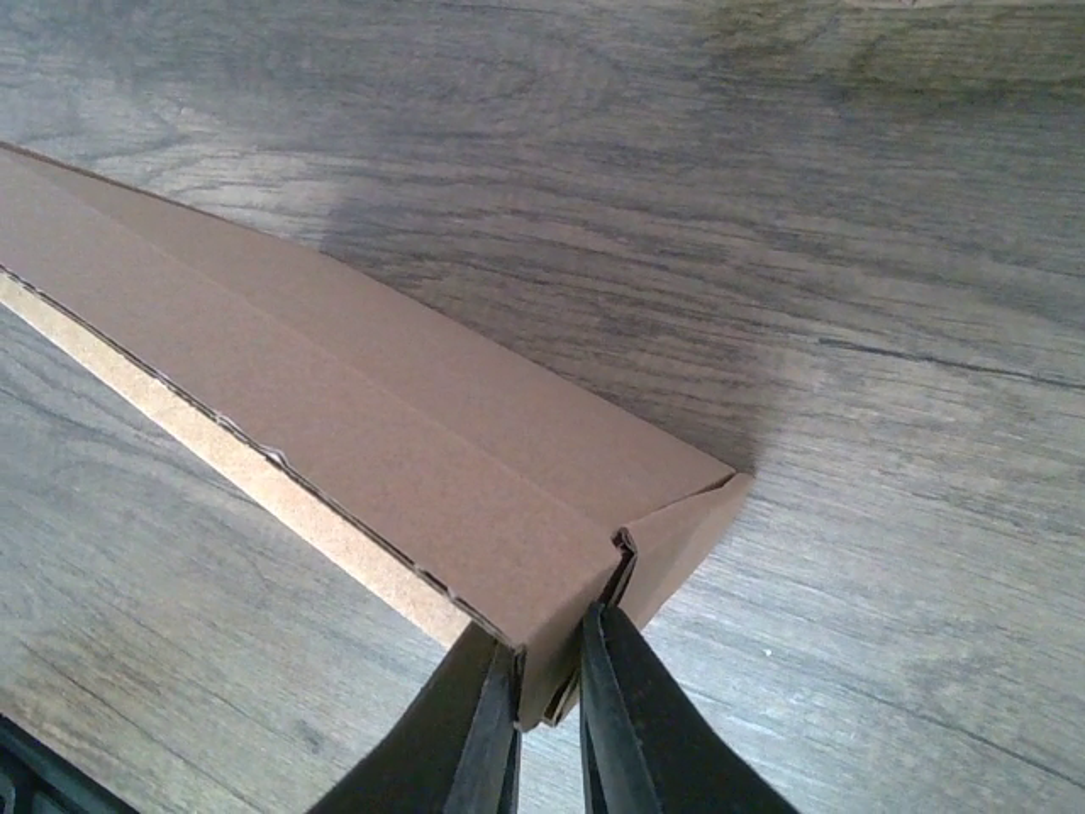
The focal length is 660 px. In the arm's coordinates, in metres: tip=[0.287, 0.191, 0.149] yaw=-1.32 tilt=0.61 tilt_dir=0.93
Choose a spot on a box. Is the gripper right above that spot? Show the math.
Box: pixel (487, 492)
Where the gripper would land: (550, 645)
Gap right in the picture ≈ -0.012 m
Gap up in the picture ≈ 0.022 m
Picture right, in the arm's axes = (cos(yaw), sin(yaw)) = (cos(-1.32), sin(-1.32)) = (0.248, -0.969)
Picture up, in the arm's axes = (-sin(yaw), cos(yaw)) = (0.969, 0.248)
Move = gap right × picture right + gap up × picture up = -0.012 × (0.248, -0.969) + 0.022 × (0.969, 0.248) = (0.018, 0.017) m
Target = tip + move = (0.287, 0.191) + (0.018, 0.017) = (0.305, 0.208) m
Length of the move = √(0.018² + 0.017²) = 0.025 m
Lined up (within 0.02 m)? 0.025 ≥ 0.02, so no
